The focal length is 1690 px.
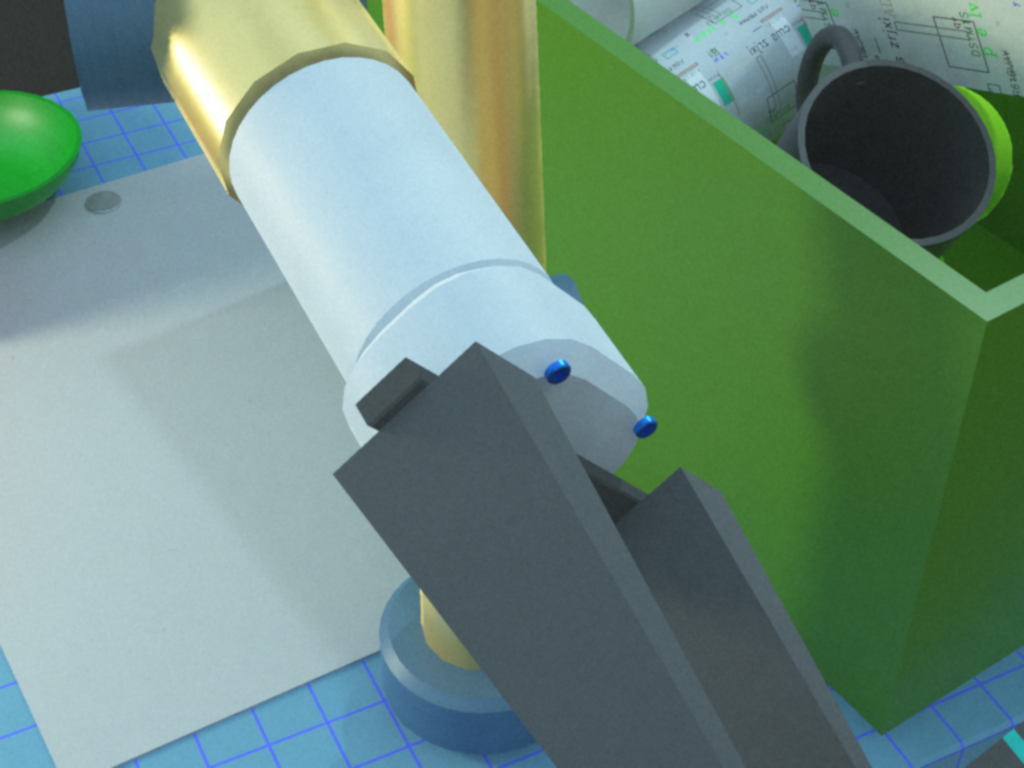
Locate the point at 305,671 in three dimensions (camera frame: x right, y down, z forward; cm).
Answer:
(-8.7, 12.1, 71.4)

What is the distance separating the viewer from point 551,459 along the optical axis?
270mm

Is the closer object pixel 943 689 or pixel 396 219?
pixel 396 219

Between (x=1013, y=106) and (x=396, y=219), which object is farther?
(x=1013, y=106)

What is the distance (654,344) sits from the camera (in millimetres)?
724

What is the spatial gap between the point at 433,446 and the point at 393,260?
0.201ft

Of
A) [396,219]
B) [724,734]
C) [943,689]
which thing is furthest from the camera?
[943,689]

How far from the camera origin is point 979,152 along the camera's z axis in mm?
720

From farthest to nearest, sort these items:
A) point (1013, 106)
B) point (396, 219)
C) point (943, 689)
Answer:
1. point (1013, 106)
2. point (943, 689)
3. point (396, 219)

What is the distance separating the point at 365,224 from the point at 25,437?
530 millimetres

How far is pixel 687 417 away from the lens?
0.724 metres

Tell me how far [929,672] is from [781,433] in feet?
0.380

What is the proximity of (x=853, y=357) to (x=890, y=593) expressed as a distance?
0.100 meters

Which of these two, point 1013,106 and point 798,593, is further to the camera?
point 1013,106

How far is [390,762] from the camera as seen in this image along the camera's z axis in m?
0.682

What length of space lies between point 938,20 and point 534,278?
1.509 feet

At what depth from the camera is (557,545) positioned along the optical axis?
0.861ft

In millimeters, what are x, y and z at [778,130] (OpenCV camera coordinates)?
(128, -122, 815)

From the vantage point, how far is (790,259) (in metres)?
0.620

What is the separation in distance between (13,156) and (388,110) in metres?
0.692

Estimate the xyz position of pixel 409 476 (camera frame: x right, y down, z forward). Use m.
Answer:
(-0.017, 0.015, 0.278)

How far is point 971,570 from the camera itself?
65.0 centimetres

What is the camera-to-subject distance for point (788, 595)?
71.1 centimetres
